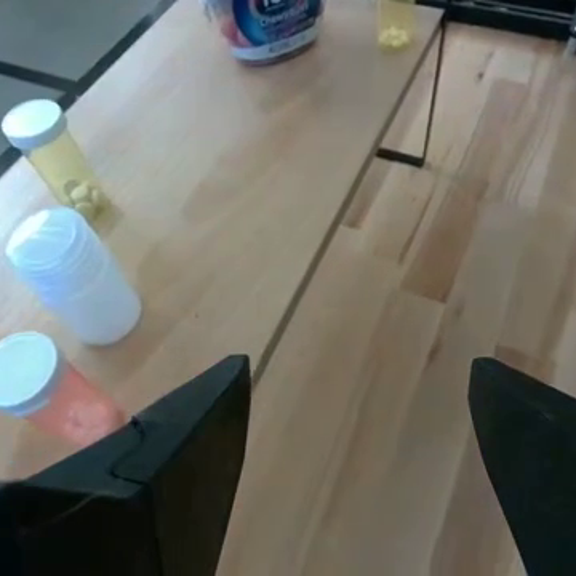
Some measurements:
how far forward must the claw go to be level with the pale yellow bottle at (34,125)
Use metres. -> 0.150 m in the pointing direction.
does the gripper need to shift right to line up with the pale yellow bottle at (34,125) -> No
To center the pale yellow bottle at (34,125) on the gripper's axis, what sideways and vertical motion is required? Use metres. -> Shift 0.143 m to the left and 0.047 m up.
